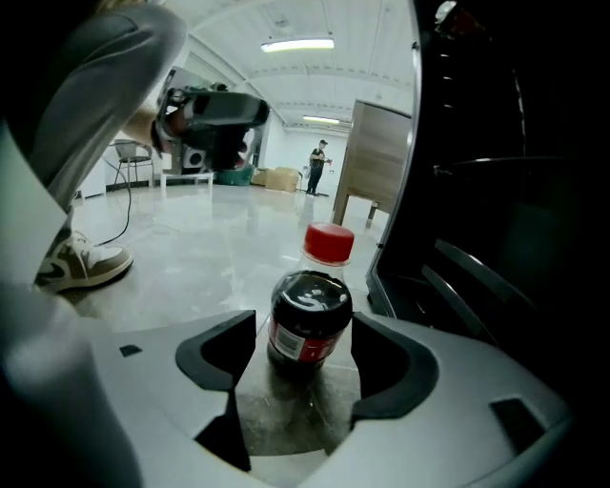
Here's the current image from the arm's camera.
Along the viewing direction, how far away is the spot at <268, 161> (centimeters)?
498.0 centimeters.
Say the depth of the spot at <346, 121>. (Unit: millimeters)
4183 millimeters.
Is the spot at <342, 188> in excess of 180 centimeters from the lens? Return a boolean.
False
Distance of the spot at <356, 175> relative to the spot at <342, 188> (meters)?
0.111 meters.
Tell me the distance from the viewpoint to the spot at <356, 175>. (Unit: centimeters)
76.7 centimeters.
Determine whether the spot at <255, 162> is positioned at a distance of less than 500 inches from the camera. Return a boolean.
True
